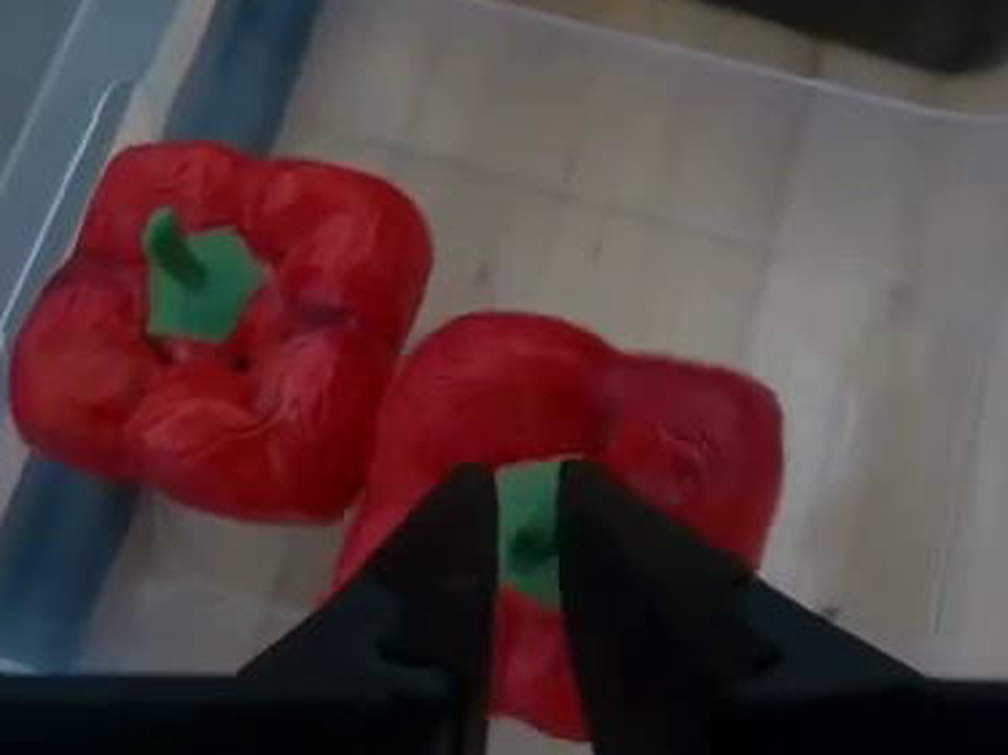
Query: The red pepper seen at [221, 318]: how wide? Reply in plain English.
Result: It's about 2.0 inches across.
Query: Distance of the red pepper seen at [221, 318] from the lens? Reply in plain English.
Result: 4.8 inches, roughly.
